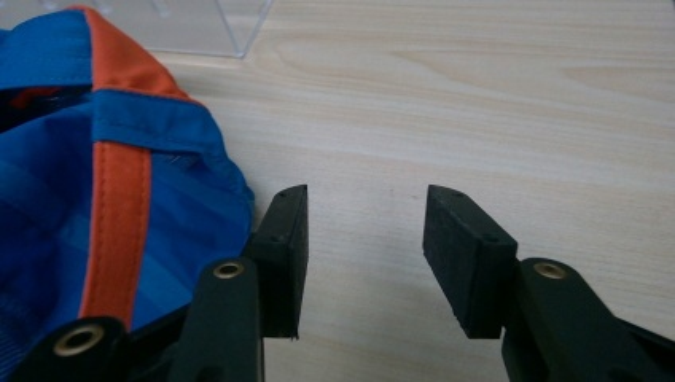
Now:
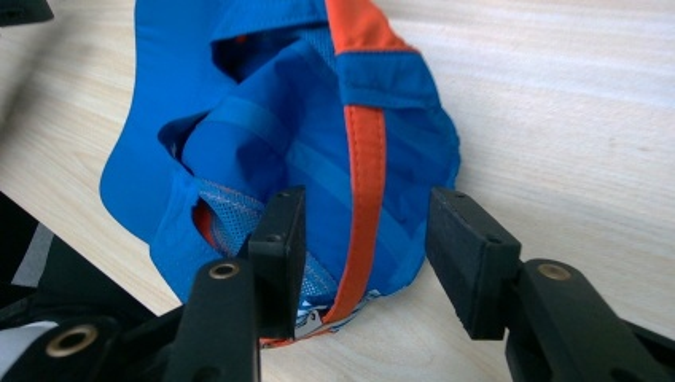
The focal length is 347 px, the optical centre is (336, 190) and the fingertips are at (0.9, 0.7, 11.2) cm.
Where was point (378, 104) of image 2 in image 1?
[143, 144]
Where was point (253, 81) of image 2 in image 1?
[9, 137]
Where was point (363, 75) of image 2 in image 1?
[127, 115]
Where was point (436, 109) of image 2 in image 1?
[221, 158]
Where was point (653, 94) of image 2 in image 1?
[414, 153]
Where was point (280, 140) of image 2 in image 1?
[48, 212]
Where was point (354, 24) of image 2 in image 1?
[124, 69]
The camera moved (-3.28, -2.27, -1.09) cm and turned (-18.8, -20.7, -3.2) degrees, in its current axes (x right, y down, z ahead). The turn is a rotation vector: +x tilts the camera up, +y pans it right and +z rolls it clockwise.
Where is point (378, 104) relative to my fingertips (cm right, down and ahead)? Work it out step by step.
Same point in image 1: (143, 144)
Lens distortion: small
With the camera's turn undone = (143, 144) rotated by (18.8, 20.7, 3.2) degrees = (280, 24)
Parallax in x = 280 - 378 = -98 px
Pixels from centre = 280 - 336 = -56 px
Depth = (focal length × move right - pixels from centre × move ahead) / parallax = (347 × (-3.28) - (-56) × (-1.09)) / (-98) = (-1138.16 - 61.04) / (-98) = -1199.2 / (-98) = 12.2 cm
Right of the camera = (x - centre x) × depth / focal length = (378 - 336) × 12.2 / 347 = 1.5 cm
Down from the camera = (y - centre y) × depth / focal length = (104 - 190) × 12.2 / 347 = -3.0 cm
From the fingertips = (right, down, depth) - fingertips = (1.5, -3.0, 12.2) - (0.9, 0.7, 11.2) = (0.6, -3.7, 1.0) cm
Would closing now pinch that exact spot? no
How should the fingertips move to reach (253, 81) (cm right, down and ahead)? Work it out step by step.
Same point in image 1: (9, 137)
Lens distortion: small
With the camera's turn undone = (9, 137) rotated by (18.8, 20.7, 3.2) degrees = (178, 23)
Parallax in x = 178 - 253 = -75 px
Pixels from centre = 178 - 336 = -158 px
Depth = (focal length × move right - pixels from centre × move ahead) / parallax = (347 × (-3.28) - (-158) × (-1.09)) / (-75) = (-1138.16 - 172.22) / (-75) = -1310.38 / (-75) = 17.5 cm
Right of the camera = (x - centre x) × depth / focal length = (253 - 336) × 17.5 / 347 = -4.2 cm
Down from the camera = (y - centre y) × depth / focal length = (81 - 190) × 17.5 / 347 = -5.5 cm
From the fingertips = (right, down, depth) - fingertips = (-4.2, -5.5, 17.5) - (0.9, 0.7, 11.2) = (-5.1, -6.2, 6.3) cm
Would closing now pinch that exact spot? no
